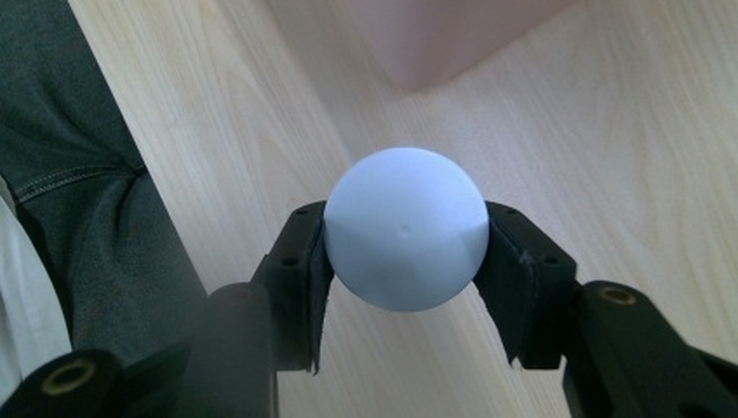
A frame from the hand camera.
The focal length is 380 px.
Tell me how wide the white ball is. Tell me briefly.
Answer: The width across the white ball works out to 0.039 meters.
